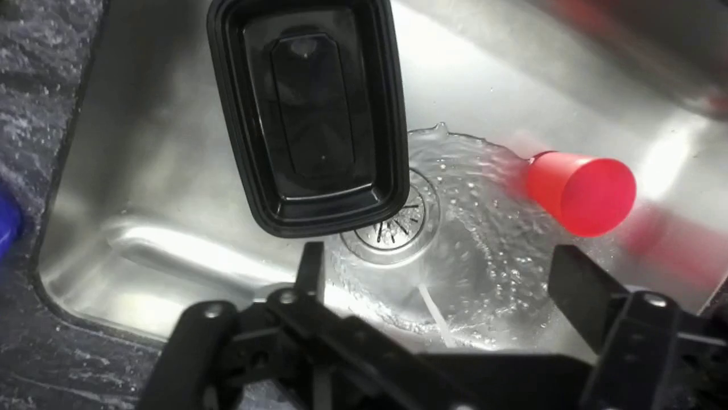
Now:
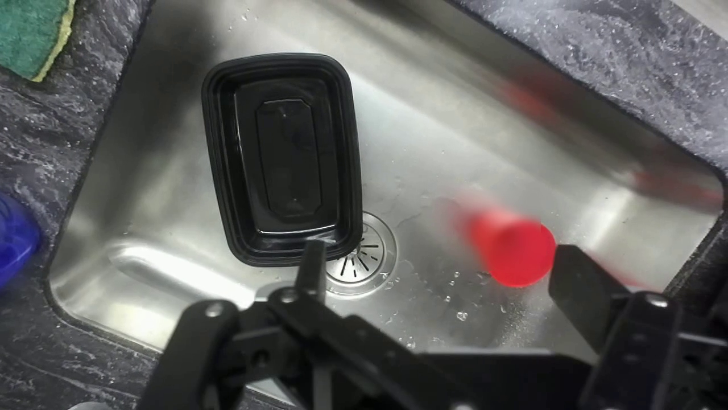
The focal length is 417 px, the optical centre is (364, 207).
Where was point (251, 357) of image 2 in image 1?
on the gripper
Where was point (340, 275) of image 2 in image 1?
[377, 242]
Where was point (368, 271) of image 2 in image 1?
[408, 235]
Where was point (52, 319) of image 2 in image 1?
[49, 320]
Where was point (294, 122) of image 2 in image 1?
[317, 62]
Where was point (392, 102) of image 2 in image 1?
[432, 31]
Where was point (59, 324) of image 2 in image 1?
[59, 326]
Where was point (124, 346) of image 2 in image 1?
[145, 345]
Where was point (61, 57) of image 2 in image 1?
out of view
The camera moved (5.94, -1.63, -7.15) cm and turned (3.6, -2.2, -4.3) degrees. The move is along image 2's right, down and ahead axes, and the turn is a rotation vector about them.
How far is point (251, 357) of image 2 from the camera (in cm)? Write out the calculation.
Match in image 1: it moves with the camera, so can't triangulate
Depth ≈ 11.2 cm
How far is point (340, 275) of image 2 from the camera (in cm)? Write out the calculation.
Match in image 1: (377, 242)
Lens distortion: small
With the camera's turn undone = (377, 242) rotated by (-3.6, 2.2, 4.3) degrees = (390, 270)
Parallax in x = 390 - 340 = 50 px
Pixels from centre = 390 - 364 = 26 px
Depth = (focal length × move right - pixels from centre × move ahead) / parallax = (417 × 5.94 - 26 × (-7.15)) / 50 = (2476.98 - (-185.9)) / 50 = 2662.88 / 50 = 53.3 cm
